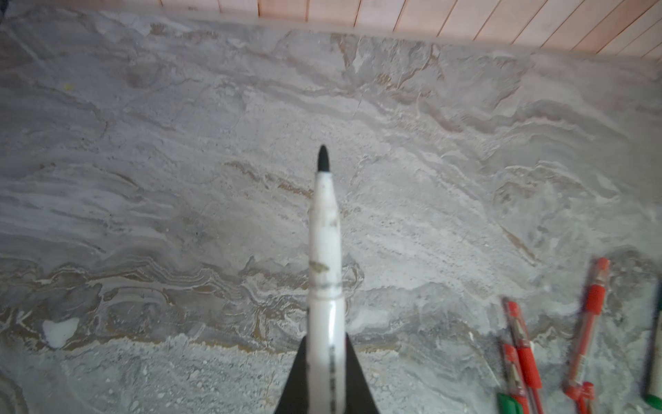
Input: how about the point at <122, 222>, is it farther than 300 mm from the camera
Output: No
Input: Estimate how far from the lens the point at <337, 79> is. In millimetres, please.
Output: ~276 mm
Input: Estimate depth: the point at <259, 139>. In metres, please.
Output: ~0.232 m
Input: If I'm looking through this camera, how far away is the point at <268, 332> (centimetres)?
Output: ~18.1 cm
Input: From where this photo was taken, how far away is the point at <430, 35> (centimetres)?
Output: ~34.6 cm
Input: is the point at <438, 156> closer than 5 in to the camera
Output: No
